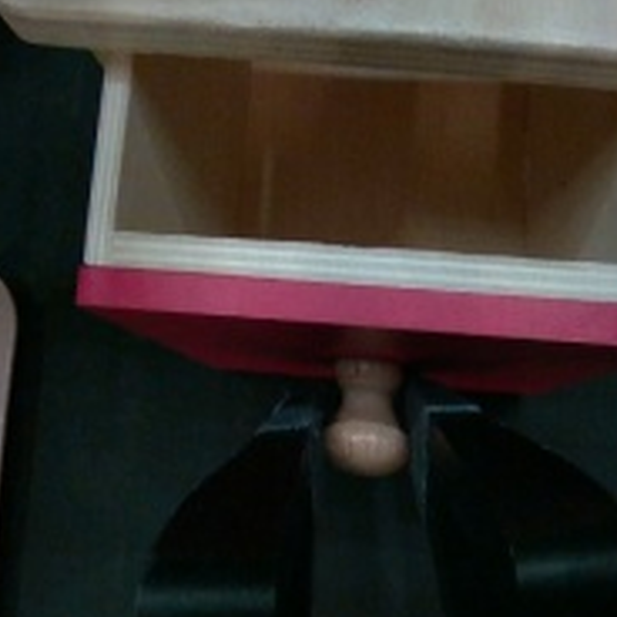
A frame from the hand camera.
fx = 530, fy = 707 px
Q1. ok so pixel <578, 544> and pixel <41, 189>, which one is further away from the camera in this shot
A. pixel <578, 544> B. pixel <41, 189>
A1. B

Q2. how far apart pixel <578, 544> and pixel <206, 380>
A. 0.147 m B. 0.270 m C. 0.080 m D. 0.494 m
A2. A

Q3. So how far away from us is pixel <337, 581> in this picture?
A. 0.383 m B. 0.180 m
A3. B

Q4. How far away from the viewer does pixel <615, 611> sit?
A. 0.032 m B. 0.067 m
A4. B

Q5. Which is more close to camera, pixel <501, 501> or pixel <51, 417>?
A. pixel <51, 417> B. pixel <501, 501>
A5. B

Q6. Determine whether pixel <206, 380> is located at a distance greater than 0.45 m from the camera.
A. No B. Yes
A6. A

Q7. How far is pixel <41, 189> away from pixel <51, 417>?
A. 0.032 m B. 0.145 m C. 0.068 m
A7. C

